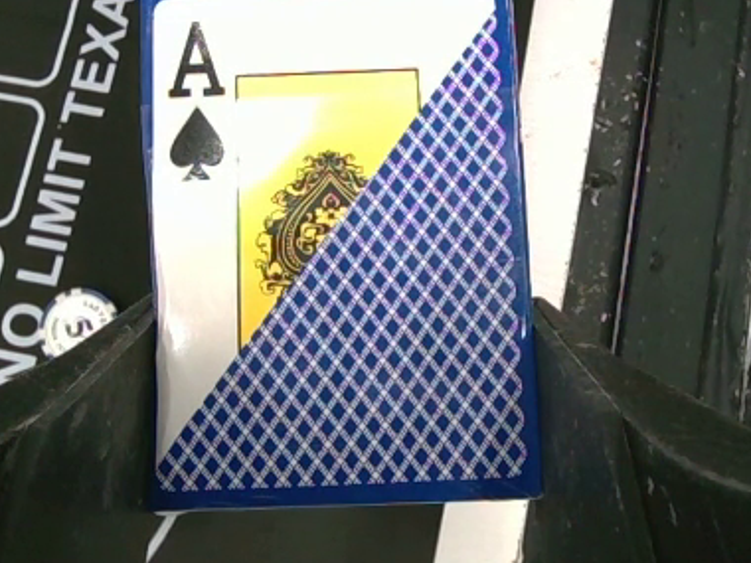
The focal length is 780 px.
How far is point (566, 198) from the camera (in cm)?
40.1
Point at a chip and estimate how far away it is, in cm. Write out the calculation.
Position in the image: (78, 311)
Endpoints: (44, 335), (102, 297)
Apparent size = √((102 − 44)² + (335 − 297)²) = 69 px
Physical size ≈ 3.4 cm
Depth = focal length × physical size ÷ apparent size = 780 × 3.4 ÷ 69 = 38.4 cm
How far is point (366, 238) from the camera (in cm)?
12.7
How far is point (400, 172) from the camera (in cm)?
12.9
